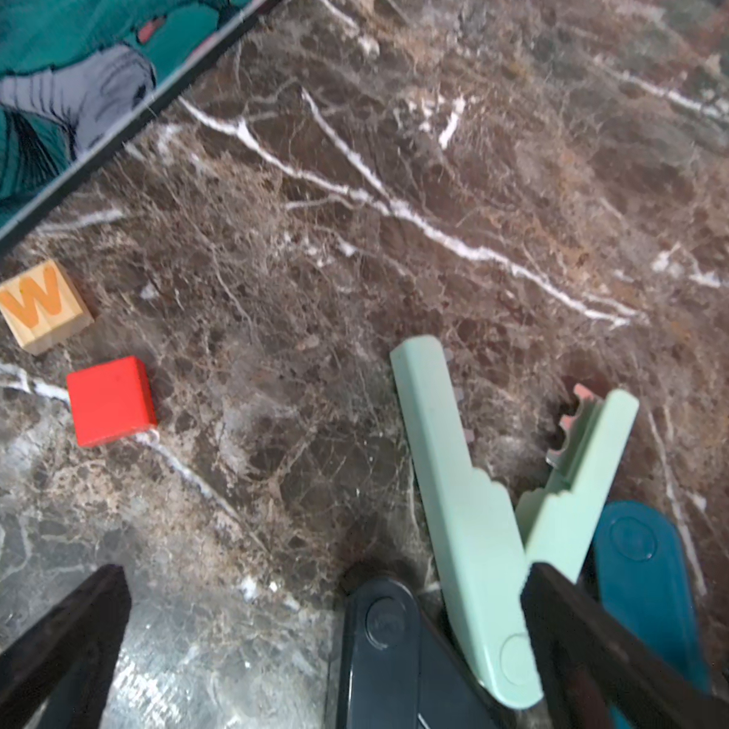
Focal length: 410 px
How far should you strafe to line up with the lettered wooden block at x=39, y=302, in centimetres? Left 12.7 cm
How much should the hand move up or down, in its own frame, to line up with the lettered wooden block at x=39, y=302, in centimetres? Up 2.4 cm
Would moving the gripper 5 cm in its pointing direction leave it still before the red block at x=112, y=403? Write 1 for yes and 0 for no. 1
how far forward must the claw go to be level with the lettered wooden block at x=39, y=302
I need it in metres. 0.112 m
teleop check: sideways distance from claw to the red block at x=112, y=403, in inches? Left 3.6 in
